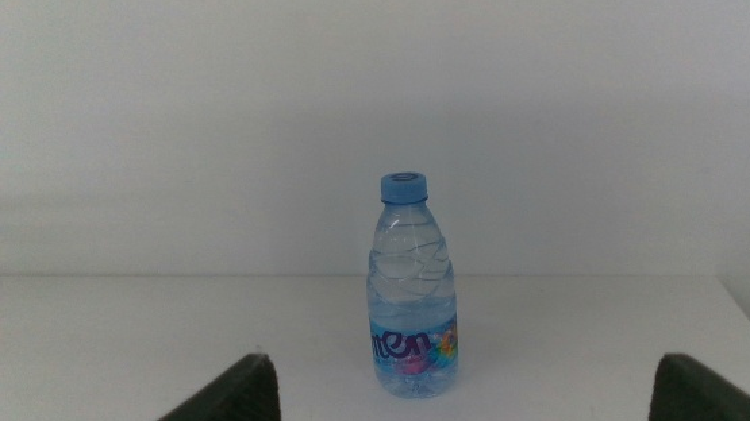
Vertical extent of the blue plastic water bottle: 161 millimeters
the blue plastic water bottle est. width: 62 millimeters
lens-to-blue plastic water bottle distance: 425 millimeters
